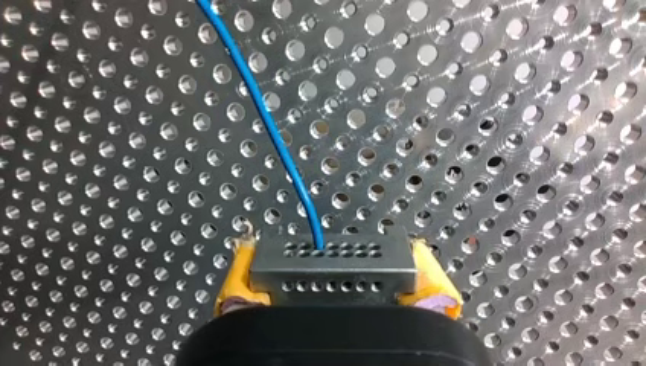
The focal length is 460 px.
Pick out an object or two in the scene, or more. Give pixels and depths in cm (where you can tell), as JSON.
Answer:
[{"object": "thin blue cable", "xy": [270, 127]}, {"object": "grey perforated connector", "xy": [335, 264], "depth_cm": 11.3}]

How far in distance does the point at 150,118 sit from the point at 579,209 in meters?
0.228

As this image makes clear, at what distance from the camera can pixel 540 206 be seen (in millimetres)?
231

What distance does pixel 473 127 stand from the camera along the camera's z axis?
0.223 meters

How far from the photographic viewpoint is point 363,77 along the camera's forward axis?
22.4 cm

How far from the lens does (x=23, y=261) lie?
297 mm

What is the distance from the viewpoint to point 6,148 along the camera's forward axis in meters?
0.269

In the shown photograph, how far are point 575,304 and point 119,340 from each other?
0.909 ft

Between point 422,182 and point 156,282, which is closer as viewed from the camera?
point 422,182

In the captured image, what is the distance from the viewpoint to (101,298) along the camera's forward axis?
0.298m

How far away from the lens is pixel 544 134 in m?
0.219

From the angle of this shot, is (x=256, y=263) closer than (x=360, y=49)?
Yes

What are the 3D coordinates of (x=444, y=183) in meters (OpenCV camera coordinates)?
(0.061, -0.006, 0.234)

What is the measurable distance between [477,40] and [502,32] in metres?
0.011

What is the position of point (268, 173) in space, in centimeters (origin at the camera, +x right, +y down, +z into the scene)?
(-3.0, -1.2, 24.7)

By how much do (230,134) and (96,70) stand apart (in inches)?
3.08

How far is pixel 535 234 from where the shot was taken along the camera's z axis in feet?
0.773

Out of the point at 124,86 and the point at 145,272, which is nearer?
the point at 124,86
